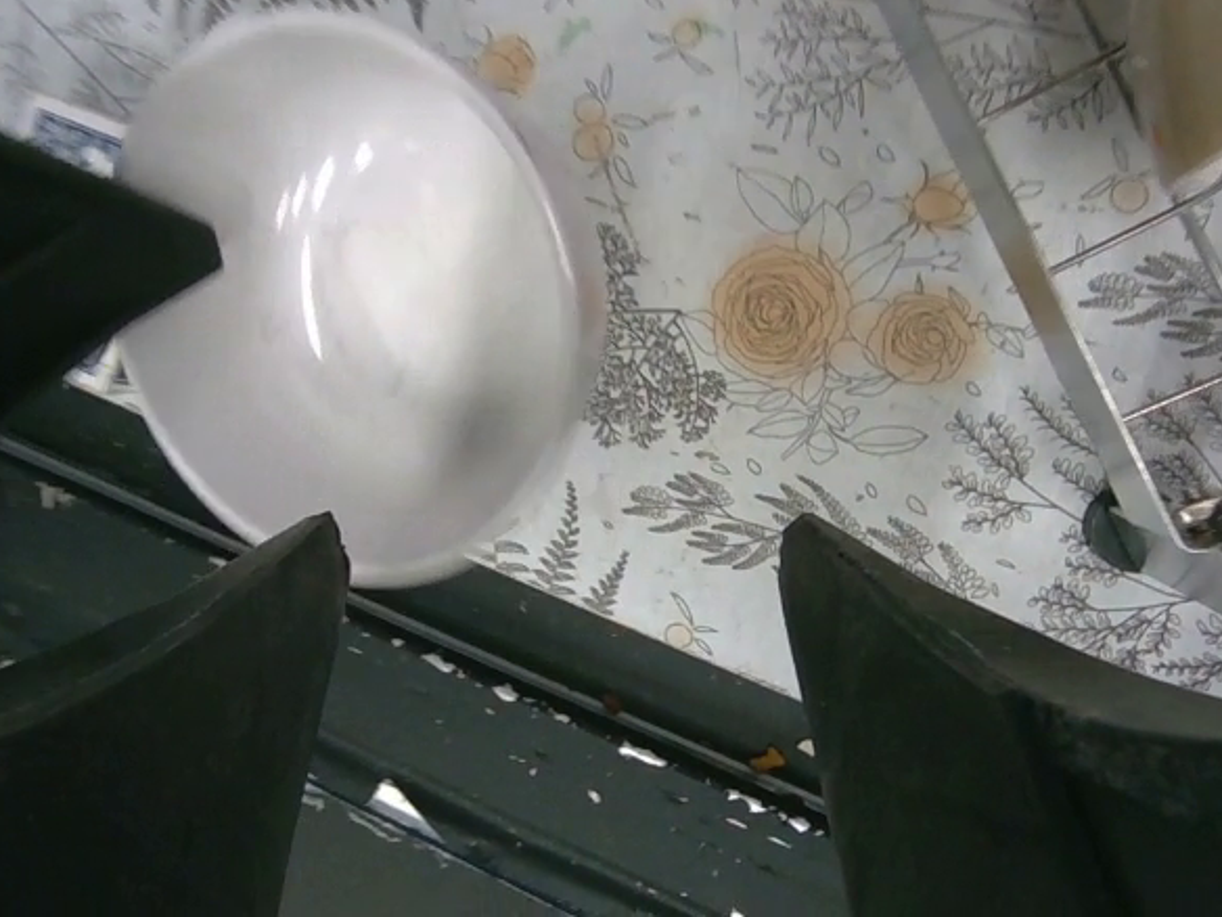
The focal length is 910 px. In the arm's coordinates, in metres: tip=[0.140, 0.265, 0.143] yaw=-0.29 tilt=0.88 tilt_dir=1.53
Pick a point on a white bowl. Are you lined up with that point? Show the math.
White bowl: at (363, 377)
Where the gripper would land, going straight down: (692, 470)
Gap right in the image ≈ -0.066 m
Gap up in the image ≈ 0.027 m
Image right, in the arm's axes = (cos(yaw), sin(yaw)) = (cos(-0.29), sin(-0.29)) = (0.958, -0.286)
Image up, in the arm's axes = (-sin(yaw), cos(yaw)) = (0.286, 0.958)
Move = gap right × image right + gap up × image up = -0.066 × (0.958, -0.286) + 0.027 × (0.286, 0.958) = (-0.056, 0.045) m
Goal = tip + move = (0.140, 0.265) + (-0.056, 0.045) = (0.084, 0.310) m
Distance to move = √((-0.056)² + 0.045²) = 0.072 m
Lined up (within 0.02 m)? 0.072 ≥ 0.02, so no
